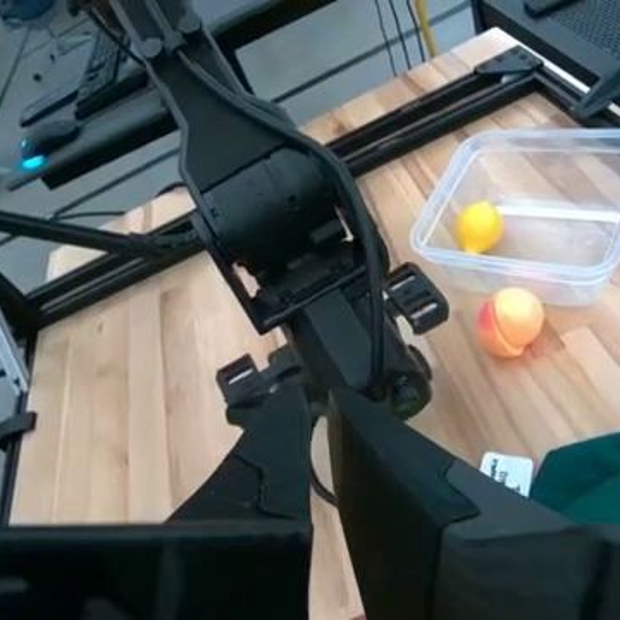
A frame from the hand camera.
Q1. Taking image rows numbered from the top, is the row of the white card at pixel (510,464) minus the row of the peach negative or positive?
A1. Positive.

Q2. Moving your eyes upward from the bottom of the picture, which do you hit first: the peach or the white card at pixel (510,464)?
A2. The white card.

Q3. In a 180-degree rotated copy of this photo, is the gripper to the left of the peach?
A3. No.

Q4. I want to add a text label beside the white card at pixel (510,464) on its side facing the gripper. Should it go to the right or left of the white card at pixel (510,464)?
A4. Left.

